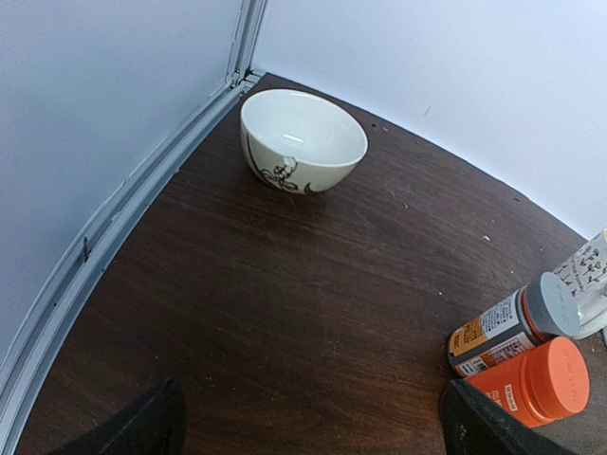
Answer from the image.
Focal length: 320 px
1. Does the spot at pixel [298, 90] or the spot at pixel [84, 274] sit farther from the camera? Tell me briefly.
I think the spot at pixel [298, 90].
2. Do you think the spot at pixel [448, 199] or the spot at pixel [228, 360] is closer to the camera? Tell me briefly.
That would be the spot at pixel [228, 360].
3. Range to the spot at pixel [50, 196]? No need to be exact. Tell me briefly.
I'd say 174 millimetres.
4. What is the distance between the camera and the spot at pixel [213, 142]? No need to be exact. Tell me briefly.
Somewhere near 314 millimetres.
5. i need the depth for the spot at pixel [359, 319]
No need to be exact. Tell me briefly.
It's roughly 245 millimetres from the lens.
